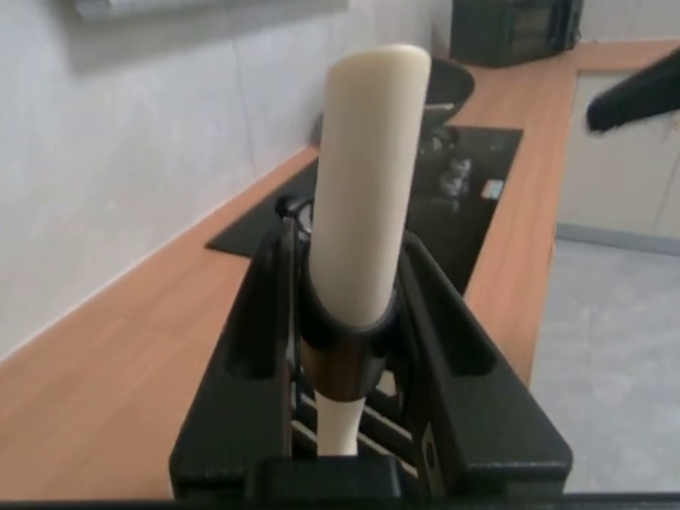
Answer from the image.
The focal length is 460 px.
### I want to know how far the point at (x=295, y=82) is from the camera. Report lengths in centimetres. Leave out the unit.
102.0

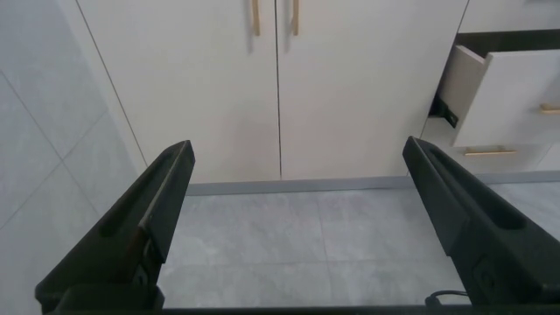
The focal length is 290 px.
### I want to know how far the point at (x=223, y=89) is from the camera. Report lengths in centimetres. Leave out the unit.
66.0

